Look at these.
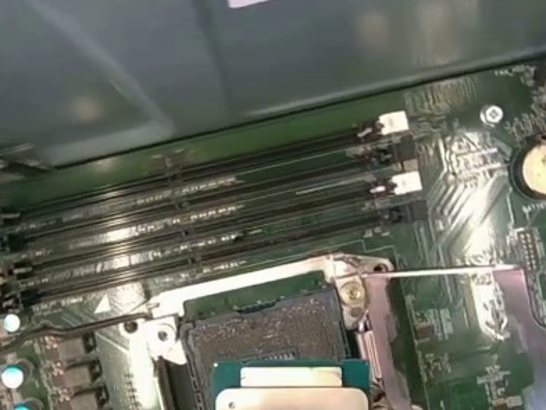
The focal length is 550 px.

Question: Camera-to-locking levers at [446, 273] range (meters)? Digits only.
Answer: 0.203

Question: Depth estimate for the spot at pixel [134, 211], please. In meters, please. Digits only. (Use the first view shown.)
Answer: 0.201

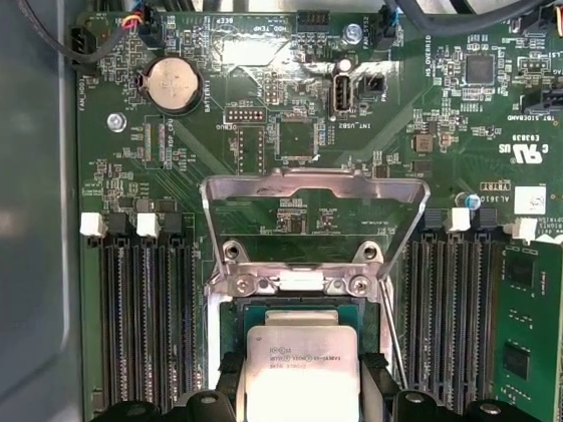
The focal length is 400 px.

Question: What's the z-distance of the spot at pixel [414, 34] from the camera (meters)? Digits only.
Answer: 0.159

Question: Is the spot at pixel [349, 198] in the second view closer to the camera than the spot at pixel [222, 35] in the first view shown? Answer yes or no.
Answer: no

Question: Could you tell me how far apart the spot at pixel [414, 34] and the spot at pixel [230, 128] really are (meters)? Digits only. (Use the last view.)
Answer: 0.083

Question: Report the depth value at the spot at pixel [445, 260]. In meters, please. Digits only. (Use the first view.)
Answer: 0.203

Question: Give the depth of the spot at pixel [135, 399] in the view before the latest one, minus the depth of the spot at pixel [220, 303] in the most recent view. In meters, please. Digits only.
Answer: 0.038

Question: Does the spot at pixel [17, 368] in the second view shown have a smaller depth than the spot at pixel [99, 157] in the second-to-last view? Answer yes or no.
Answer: yes

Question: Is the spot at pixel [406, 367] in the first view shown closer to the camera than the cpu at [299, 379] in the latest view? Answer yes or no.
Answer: no

